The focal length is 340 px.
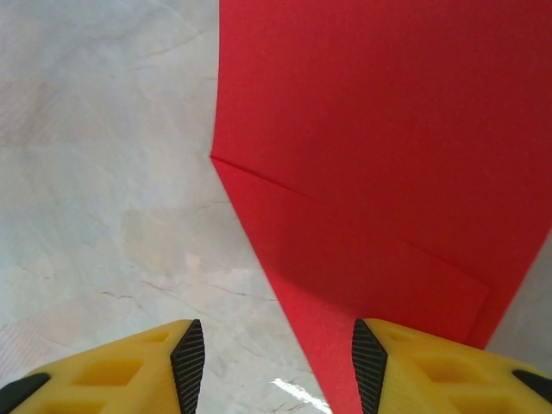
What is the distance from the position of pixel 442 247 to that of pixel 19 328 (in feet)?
1.074

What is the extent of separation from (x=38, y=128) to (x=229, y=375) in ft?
0.542

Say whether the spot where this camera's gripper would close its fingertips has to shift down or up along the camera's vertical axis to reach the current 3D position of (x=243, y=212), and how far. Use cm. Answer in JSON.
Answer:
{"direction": "up", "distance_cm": 3.4}

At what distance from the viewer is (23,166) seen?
0.206 m

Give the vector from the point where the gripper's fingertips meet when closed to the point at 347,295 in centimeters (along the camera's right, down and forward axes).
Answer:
(2.1, -0.9, 0.7)

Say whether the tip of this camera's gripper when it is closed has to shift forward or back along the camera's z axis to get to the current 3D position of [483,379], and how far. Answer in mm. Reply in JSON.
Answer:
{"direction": "back", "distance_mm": 32}

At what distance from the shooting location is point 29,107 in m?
0.186

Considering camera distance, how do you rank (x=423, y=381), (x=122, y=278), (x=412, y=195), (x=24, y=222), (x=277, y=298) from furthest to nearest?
(x=24, y=222) → (x=122, y=278) → (x=277, y=298) → (x=412, y=195) → (x=423, y=381)

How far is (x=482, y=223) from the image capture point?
77 mm

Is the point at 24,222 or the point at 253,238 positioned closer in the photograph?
the point at 253,238

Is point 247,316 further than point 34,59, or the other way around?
point 34,59

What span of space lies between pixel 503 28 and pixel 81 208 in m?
0.187

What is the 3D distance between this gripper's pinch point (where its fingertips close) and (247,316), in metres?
0.035

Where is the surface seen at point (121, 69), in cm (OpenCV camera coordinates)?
(-6.1, -5.6, 13.6)

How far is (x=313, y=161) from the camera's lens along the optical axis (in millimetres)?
97

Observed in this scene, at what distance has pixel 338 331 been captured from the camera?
105 millimetres

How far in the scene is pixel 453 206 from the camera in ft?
0.262

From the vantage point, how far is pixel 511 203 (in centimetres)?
7.3

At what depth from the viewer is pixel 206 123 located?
0.117 m

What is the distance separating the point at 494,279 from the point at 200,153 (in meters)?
0.096

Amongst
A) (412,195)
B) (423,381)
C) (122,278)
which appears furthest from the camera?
(122,278)

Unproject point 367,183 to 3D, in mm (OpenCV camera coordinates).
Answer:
(25, -7, 90)

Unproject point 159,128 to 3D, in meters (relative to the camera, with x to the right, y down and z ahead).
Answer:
(-0.044, -0.031, 0.131)

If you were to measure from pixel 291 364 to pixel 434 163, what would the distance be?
0.082 metres

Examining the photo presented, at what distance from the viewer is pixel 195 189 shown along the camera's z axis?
12.7cm

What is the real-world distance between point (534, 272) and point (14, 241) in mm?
296

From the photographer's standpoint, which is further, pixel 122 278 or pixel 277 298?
pixel 122 278
